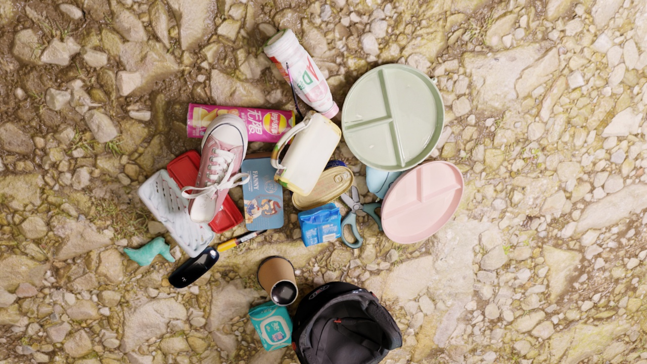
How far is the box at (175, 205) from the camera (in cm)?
99.4
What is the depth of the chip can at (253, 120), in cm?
94.2
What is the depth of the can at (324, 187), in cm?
104.2
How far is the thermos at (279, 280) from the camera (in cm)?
107.4
